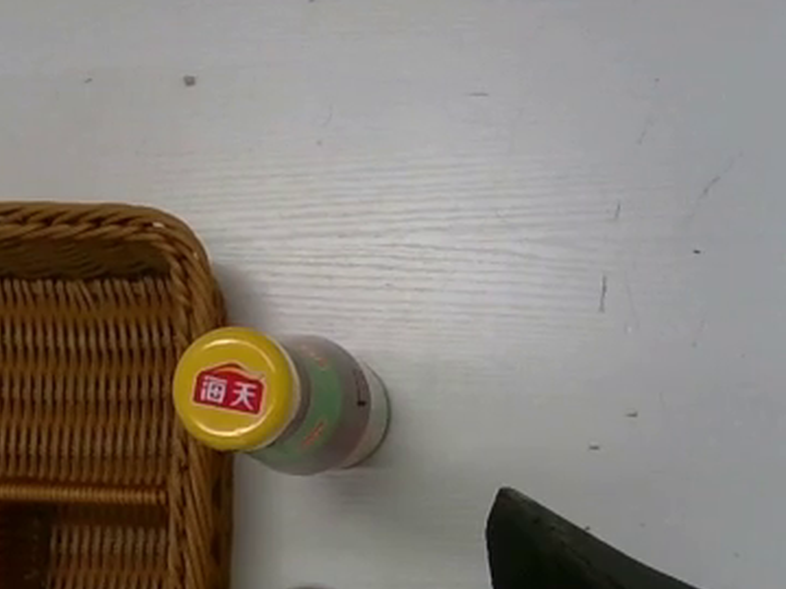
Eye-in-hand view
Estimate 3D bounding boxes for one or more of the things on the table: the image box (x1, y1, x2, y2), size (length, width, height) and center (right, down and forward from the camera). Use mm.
1. small bottle with gold cap: [172, 327, 389, 476], [44, 41, 188], [-26, 44, 310] mm

